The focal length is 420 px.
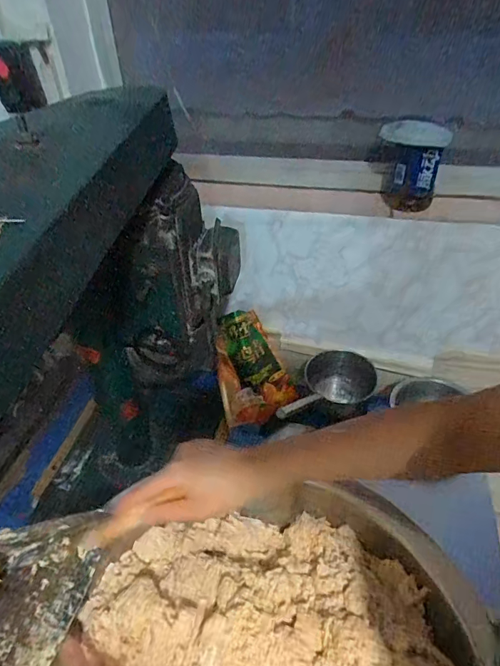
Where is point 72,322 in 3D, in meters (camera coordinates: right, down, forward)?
(-0.317, -0.019, 0.741)

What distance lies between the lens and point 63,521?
1.443 ft

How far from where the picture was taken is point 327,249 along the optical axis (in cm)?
87.2

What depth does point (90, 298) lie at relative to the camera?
72.8 cm

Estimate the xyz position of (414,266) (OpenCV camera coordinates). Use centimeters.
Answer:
(32.7, -13.4, 85.8)

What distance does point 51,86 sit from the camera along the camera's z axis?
783 millimetres

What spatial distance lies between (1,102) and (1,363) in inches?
19.75

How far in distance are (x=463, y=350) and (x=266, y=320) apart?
44.7cm

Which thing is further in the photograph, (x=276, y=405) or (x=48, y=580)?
(x=276, y=405)

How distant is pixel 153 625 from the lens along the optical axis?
40.4cm

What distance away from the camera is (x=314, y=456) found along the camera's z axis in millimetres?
405

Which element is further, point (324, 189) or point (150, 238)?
point (324, 189)

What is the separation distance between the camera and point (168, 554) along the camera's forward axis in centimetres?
50.4

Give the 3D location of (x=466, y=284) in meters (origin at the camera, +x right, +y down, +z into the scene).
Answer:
(0.436, -0.097, 0.869)

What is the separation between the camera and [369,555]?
491mm

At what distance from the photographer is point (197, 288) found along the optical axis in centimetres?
72.4

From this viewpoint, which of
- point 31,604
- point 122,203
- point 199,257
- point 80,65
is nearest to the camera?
point 31,604

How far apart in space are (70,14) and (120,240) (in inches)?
19.89

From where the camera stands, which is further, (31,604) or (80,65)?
(80,65)

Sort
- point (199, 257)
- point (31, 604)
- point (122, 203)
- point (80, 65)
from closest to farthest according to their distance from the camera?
point (31, 604)
point (122, 203)
point (199, 257)
point (80, 65)

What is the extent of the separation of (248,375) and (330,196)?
427 mm

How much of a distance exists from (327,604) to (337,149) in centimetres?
90.8

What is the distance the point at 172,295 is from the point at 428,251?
49.3 centimetres
